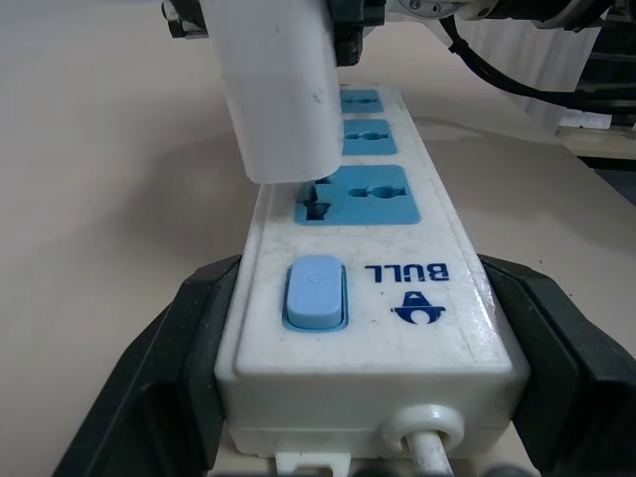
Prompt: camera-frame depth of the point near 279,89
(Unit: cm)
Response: 7.6 cm

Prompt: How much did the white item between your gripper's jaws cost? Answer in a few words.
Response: Can't tell from the photo.

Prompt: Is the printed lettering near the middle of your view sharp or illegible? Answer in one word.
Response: Sharp

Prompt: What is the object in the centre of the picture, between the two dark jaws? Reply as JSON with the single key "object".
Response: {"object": "power strip"}

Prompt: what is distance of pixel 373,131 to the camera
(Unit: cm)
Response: 15.2 cm

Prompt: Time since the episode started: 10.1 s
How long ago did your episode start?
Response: The episode started 10.1 s ago.

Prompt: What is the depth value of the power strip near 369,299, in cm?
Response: 8.0 cm

